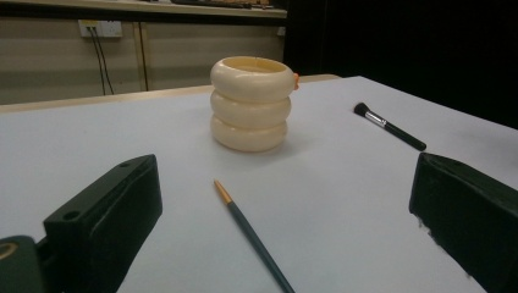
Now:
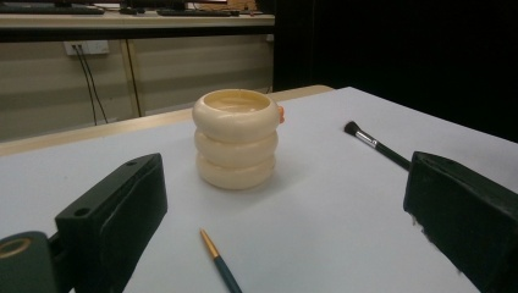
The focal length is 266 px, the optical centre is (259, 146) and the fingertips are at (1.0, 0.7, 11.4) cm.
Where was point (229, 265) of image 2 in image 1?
[241, 209]
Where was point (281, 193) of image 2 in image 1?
[292, 158]
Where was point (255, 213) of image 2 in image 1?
[267, 171]
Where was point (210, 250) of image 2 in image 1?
[224, 197]
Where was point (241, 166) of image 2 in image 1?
[255, 128]
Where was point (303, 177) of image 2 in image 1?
[313, 147]
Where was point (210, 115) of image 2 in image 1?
[228, 74]
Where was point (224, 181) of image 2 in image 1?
[237, 142]
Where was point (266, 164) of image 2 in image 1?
[279, 129]
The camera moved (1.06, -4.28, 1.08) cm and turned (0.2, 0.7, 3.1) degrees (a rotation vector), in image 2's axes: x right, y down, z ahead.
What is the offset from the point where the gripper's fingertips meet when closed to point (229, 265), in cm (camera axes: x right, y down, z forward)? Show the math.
Match in image 1: (241, 209)
Lens distortion: small
With the camera's turn undone = (241, 209) rotated by (-0.2, -0.7, -3.1) degrees = (241, 211)
Disparity in y = 211 - 265 = -54 px
Pixels from centre = 211 - 146 = 65 px
Depth = (focal length * move down - pixels from centre * move ahead) / disparity = (266 * (-4.28) - 65 * 1.08) / (-54) = (-1138.48 - 70.2) / (-54) = -1208.68 / (-54) = 22.4 cm
Right of the camera = (x - centre x) * depth / focal length = (229 - 259) * 22.4 / 266 = -2.5 cm
Down from the camera = (y - centre y) * depth / focal length = (265 - 146) * 22.4 / 266 = 10.0 cm
Offset = (right, down, depth) - fingertips = (-2.5, 10.0, 22.4) - (1.0, 0.7, 11.4) = (-3.5, 9.3, 11.0) cm
Would closing now pinch that exact spot? no
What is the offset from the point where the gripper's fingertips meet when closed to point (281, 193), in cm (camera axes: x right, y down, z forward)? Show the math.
Match in image 1: (292, 158)
Lens distortion: small
With the camera's turn undone = (292, 158) rotated by (-0.2, -0.7, -3.1) degrees = (289, 157)
Disparity in y = 157 - 193 = -36 px
Pixels from centre = 157 - 146 = 11 px
Depth = (focal length * move down - pixels from centre * move ahead) / disparity = (266 * (-4.28) - 11 * 1.08) / (-36) = (-1138.48 - 11.88) / (-36) = -1150.36 / (-36) = 32.0 cm
Right of the camera = (x - centre x) * depth / focal length = (281 - 259) * 32.0 / 266 = 2.6 cm
Down from the camera = (y - centre y) * depth / focal length = (193 - 146) * 32.0 / 266 = 5.7 cm
Offset = (right, down, depth) - fingertips = (2.6, 5.7, 32.0) - (1.0, 0.7, 11.4) = (1.6, 5.0, 20.6) cm
Would closing now pinch that exact spot? no
